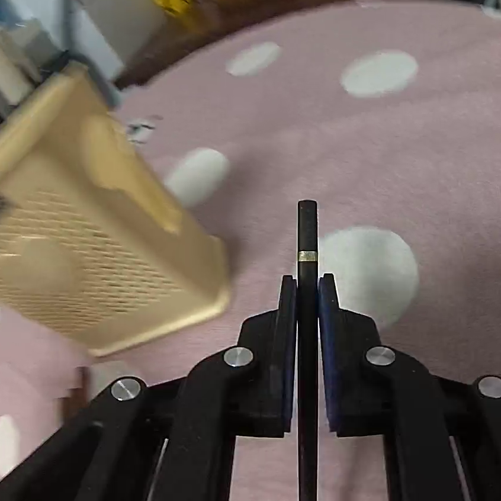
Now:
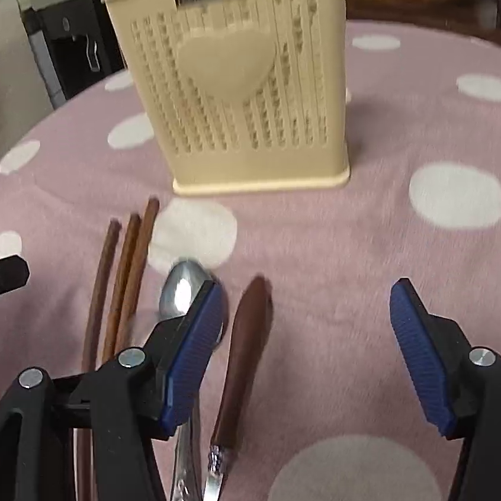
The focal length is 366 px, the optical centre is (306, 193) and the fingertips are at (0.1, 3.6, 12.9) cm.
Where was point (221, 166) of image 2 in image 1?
[109, 330]
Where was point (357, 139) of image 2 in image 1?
[233, 232]
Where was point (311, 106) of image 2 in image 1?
[134, 271]
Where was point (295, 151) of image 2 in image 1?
[158, 301]
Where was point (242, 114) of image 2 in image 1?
[87, 297]
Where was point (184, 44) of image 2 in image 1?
[1, 268]
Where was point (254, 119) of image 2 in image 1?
[99, 296]
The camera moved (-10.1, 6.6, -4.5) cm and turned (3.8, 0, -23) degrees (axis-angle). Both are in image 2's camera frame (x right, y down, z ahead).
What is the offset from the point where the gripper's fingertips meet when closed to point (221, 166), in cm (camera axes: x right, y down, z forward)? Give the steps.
In image 1: (109, 330)
Lens distortion: too large to triangulate
Estimated depth ≈ 24.8 cm
Right of the camera ≈ -5.9 cm
Down from the camera ≈ -1.9 cm
Offset = (right, down, depth) - fingertips = (-5.9, -1.9, 24.8) - (0.1, 3.6, 12.9) = (-6.0, -5.5, 11.9) cm
Between the fingers? no
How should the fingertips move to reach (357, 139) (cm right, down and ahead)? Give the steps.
In image 1: (233, 232)
Lens distortion: small
With the camera's turn undone = (233, 232) rotated by (-3.8, 0, 23) degrees = (218, 224)
Shift in x = 218 - 357 = -139 px
Pixels from centre = 218 - 306 = -88 px
Depth = (focal length * move right - pixels from centre * move ahead) / shift = (366 * (-10.1) - (-88) * (-4.5)) / (-139) = (-3696.6 - 396) / (-139) = -4092.6 / (-139) = 29.4 cm
Right of the camera = (x - centre x) * depth / focal length = (357 - 306) * 29.4 / 366 = 4.1 cm
Down from the camera = (y - centre y) * depth / focal length = (139 - 193) * 29.4 / 366 = -4.3 cm
Offset = (right, down, depth) - fingertips = (4.1, -4.3, 29.4) - (0.1, 3.6, 12.9) = (4.0, -7.9, 16.5) cm
Between the fingers? no
